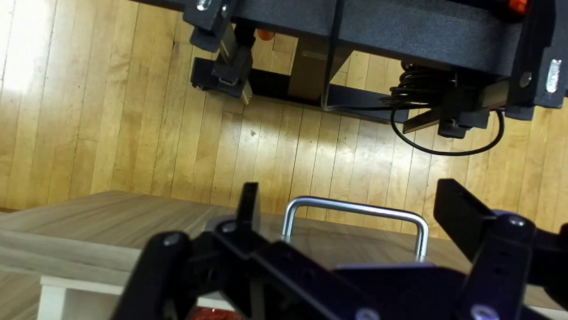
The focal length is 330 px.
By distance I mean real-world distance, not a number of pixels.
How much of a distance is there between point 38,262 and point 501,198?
1.138 metres

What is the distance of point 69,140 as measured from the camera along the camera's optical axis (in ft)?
2.986

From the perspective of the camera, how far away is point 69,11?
3.014ft

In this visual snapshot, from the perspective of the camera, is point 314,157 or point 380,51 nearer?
point 380,51

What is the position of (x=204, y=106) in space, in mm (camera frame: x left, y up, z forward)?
(226, 153, 941)

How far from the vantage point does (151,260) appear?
3.86 inches

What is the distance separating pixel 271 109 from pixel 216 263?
860mm

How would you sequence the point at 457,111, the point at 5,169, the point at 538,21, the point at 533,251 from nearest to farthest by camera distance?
the point at 533,251, the point at 538,21, the point at 457,111, the point at 5,169

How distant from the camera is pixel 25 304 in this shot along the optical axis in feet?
1.439

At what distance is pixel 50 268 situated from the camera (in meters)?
0.164

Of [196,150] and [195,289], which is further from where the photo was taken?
[196,150]

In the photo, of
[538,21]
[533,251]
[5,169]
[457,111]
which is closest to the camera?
[533,251]

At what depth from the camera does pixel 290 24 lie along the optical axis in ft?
0.796

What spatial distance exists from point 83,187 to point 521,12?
998 mm

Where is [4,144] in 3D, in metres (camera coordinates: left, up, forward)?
(0.760, 0.043, 0.897)

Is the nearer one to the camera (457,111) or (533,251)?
(533,251)

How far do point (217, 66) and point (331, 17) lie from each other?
9.8 cm

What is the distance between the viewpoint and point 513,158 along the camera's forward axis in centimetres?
99.8

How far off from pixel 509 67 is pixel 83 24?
104.4 cm

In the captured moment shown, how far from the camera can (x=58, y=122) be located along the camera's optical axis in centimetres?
91.0

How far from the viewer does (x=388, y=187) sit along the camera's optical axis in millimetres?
963

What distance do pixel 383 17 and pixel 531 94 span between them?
4.33 inches

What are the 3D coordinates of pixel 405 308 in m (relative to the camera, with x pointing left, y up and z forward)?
(-0.030, -0.037, 0.082)
